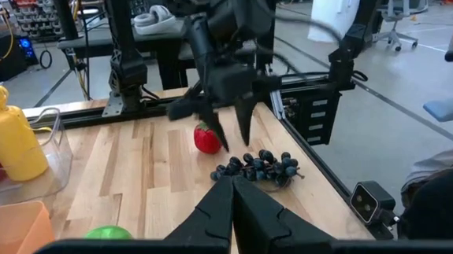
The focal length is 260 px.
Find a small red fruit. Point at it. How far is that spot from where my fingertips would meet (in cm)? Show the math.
Where the fingertips would meet: at (232, 185), depth ≈ 11.0 cm
Small red fruit: at (206, 138), depth ≈ 50.8 cm
Forward = object depth − fingertip depth = 50.8 − 11.0 = 39.8 cm
Right of the fingertips ≈ -1.4 cm
Down from the fingertips ≈ -2.3 cm
Total distance = √(forward² + right² + down²) = √(39.8² + (-1.4)² + (-2.3)²) = 39.9 cm
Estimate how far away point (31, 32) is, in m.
4.617
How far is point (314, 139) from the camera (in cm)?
82.4
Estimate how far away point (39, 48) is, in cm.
470.7
